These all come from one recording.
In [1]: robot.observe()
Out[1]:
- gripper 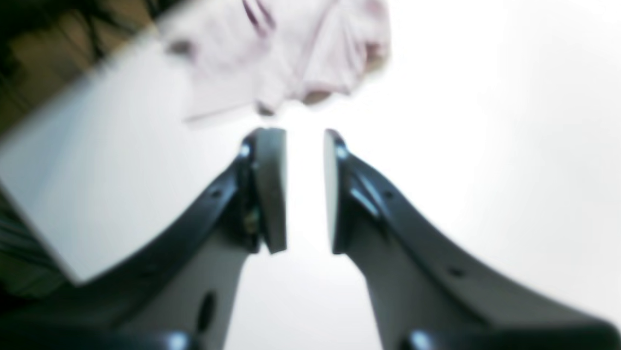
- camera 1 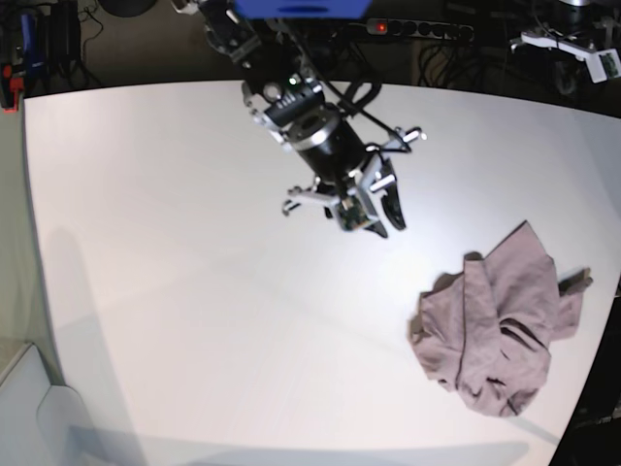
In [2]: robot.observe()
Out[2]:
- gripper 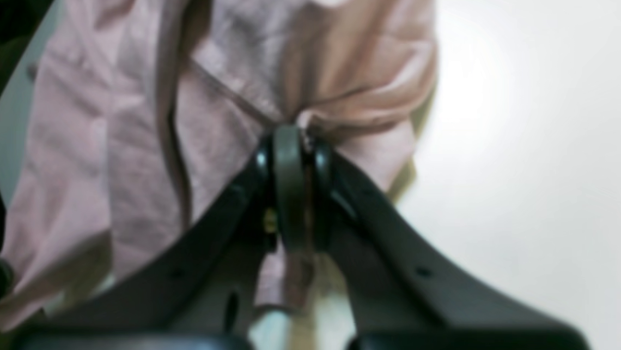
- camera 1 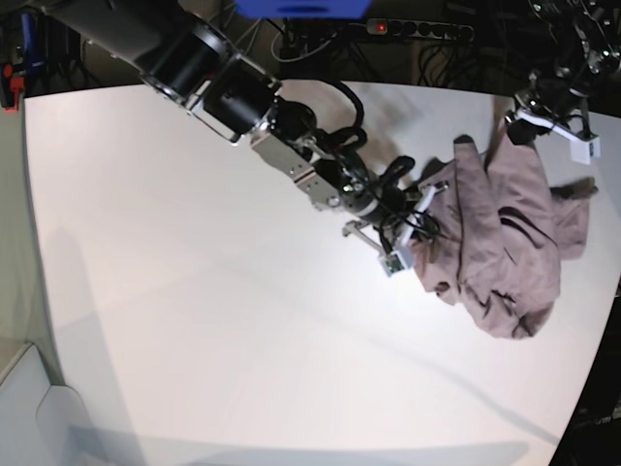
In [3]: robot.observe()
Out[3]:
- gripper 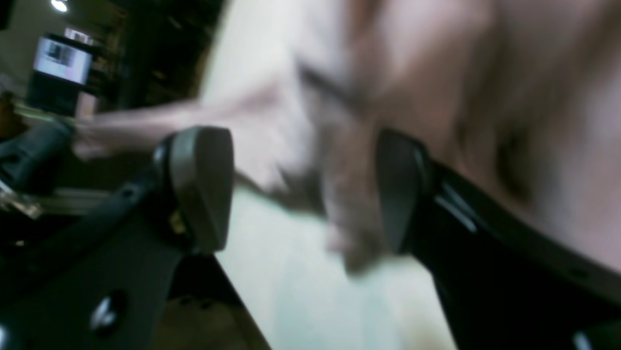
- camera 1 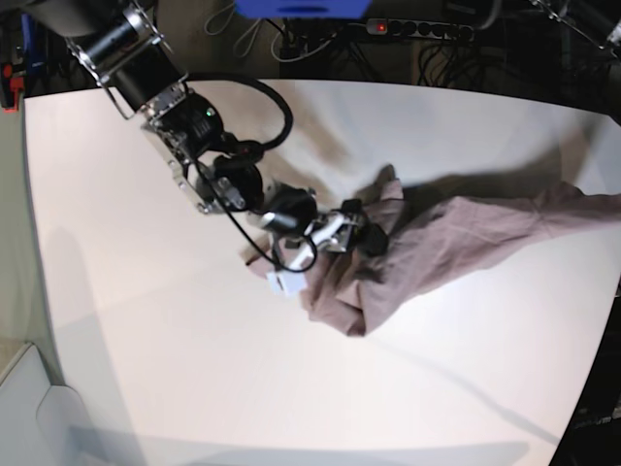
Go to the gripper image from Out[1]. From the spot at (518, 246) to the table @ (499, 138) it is 10.7 cm.
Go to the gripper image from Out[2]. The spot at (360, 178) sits 8.9 cm from the camera.
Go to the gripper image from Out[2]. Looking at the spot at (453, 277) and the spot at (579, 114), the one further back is the spot at (579, 114).
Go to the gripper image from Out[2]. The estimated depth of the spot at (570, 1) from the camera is 11.7 cm.
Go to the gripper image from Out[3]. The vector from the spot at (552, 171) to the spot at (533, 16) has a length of 8.1 cm.
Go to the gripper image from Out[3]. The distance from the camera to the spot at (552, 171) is 14.7 cm.
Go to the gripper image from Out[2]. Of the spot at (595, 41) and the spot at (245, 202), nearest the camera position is the spot at (245, 202).
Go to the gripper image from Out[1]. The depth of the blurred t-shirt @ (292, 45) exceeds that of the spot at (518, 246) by 10.8 cm.
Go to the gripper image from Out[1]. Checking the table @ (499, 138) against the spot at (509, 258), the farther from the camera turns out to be the table @ (499, 138).
